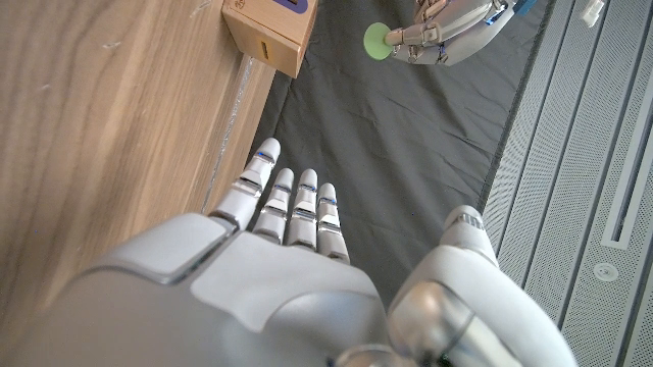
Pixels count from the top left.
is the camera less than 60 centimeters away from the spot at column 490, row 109 no
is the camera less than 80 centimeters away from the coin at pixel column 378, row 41 yes
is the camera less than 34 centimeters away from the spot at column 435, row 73 no
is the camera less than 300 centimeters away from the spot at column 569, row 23 yes
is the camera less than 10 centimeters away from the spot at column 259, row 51 no
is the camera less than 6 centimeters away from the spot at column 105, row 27 no
